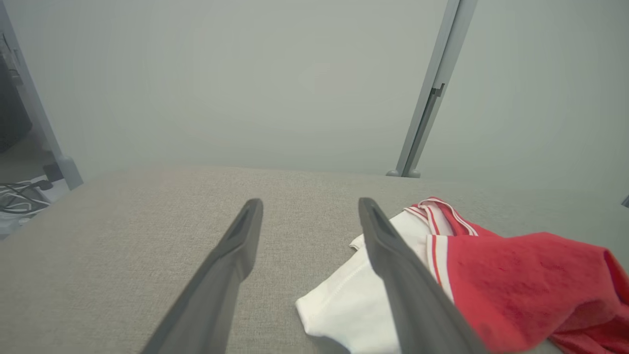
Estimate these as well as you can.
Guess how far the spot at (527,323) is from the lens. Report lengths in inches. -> 6.8in
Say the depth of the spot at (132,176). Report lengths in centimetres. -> 38.2cm
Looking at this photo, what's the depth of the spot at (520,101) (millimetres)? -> 686mm
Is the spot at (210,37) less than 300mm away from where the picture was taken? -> No
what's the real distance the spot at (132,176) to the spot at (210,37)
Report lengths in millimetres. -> 365mm
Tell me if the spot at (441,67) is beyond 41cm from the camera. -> Yes
